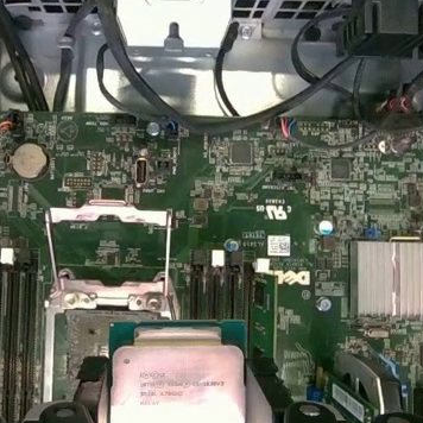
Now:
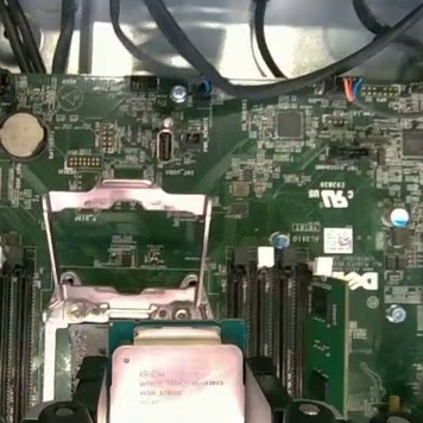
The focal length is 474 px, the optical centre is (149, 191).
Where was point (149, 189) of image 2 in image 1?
[125, 207]
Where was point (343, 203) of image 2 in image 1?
[284, 216]
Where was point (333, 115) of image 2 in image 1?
[276, 146]
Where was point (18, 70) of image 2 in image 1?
[26, 108]
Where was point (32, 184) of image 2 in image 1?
[37, 199]
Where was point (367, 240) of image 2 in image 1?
[302, 245]
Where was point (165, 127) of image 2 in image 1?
[142, 156]
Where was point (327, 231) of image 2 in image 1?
[270, 238]
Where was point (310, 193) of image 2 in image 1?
[257, 207]
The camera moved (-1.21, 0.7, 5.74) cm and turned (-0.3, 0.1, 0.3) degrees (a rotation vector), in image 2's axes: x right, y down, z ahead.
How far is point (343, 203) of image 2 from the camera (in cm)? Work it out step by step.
In image 1: (284, 216)
Lens distortion: small
With the camera's turn undone = (284, 216) rotated by (0.3, -0.1, -0.3) degrees = (283, 213)
Parallax in x = 283 - 343 = -60 px
Pixels from centre = 283 - 149 = 134 px
Depth = (focal length * move right - pixels from centre * move ahead) / parallax = (474 * (-1.21) - 134 * 5.74) / (-60) = (-573.54 - 769.16) / (-60) = -1342.7 / (-60) = 22.4 cm
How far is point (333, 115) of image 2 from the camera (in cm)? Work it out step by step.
In image 1: (276, 146)
Lens distortion: small
With the camera's turn undone = (276, 146) rotated by (0.3, -0.1, -0.3) degrees = (275, 143)
Parallax in x = 275 - 333 = -58 px
Pixels from centre = 275 - 149 = 126 px
Depth = (focal length * move right - pixels from centre * move ahead) / parallax = (474 * (-1.21) - 126 * 5.74) / (-58) = (-573.54 - 723.24) / (-58) = -1296.78 / (-58) = 22.4 cm
